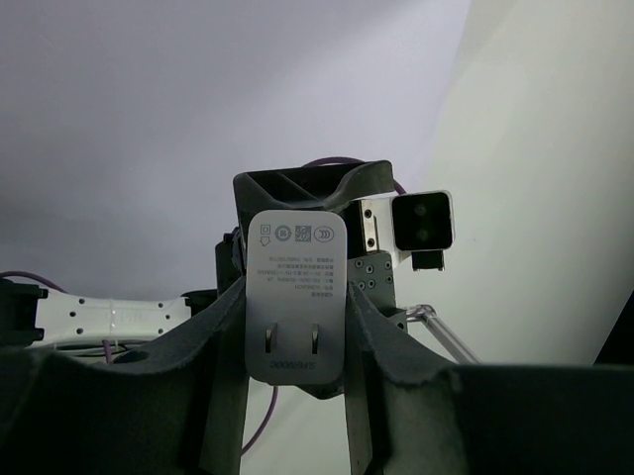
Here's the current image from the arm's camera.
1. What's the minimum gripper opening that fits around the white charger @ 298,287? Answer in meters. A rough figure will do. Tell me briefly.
In reality, the white charger @ 298,287 is 0.03 meters wide.
